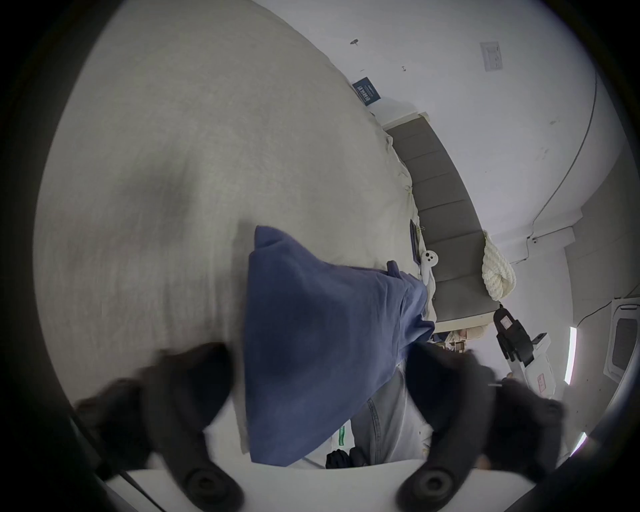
Range to the spot at pixel (321,132)? In cm, please.
=> Around 23.7cm.
How far is the spot at pixel (457,291) from me, looking through this camera? In cm, please.
=> I'd estimate 59.7cm.
Checking: how far is the spot at pixel (231,217) from my camera right now? In cm, please.
=> The depth is 10.9cm.
which one is more distant the spot at pixel (199,297) or the spot at pixel (360,179)
=> The farther one is the spot at pixel (360,179).
Where along the depth axis is the spot at pixel (206,200), counting from the camera? In cm, please.
=> It's 9.6cm away.
